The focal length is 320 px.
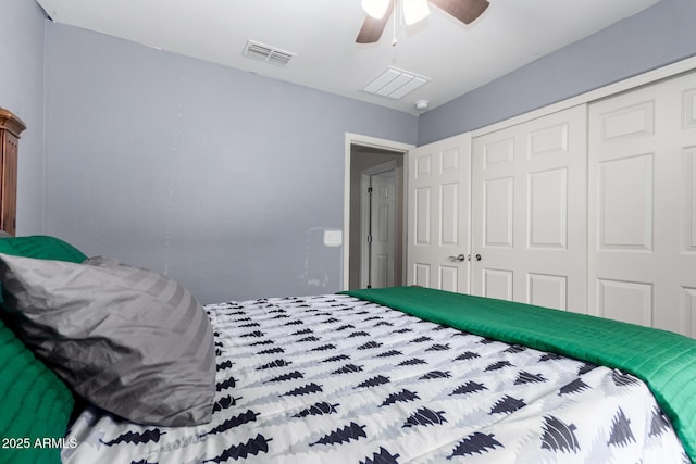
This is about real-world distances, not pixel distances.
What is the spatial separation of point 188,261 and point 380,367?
2.04m

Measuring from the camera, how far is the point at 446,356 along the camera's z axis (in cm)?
100

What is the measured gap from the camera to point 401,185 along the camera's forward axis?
3.76 m

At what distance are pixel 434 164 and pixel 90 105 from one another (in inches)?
113

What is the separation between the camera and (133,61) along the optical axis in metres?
2.29

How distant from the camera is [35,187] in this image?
1943mm

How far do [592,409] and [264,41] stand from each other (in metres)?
2.64

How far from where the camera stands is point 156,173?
93.2 inches

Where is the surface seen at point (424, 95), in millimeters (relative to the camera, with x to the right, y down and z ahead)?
(754, -1348, 3111)

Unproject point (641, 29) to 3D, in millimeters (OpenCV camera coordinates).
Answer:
(1818, -1254, 1961)

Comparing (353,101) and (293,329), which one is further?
(353,101)

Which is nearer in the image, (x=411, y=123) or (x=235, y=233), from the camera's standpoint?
(x=235, y=233)

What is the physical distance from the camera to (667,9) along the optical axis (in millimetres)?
1849

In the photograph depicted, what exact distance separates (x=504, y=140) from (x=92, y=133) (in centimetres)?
315

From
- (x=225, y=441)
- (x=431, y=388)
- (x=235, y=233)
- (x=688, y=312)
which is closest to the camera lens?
(x=225, y=441)

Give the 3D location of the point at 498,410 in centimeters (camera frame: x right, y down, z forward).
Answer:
(33, 39, 69)

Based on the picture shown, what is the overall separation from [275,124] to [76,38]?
141 cm

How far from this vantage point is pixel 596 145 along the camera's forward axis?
7.11 feet

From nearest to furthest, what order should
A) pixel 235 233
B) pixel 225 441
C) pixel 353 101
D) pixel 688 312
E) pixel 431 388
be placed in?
pixel 225 441 → pixel 431 388 → pixel 688 312 → pixel 235 233 → pixel 353 101

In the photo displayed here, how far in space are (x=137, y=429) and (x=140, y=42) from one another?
2693 mm

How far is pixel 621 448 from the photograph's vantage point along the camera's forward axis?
2.23ft

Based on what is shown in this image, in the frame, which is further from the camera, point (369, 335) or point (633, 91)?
point (633, 91)

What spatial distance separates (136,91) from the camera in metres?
2.30
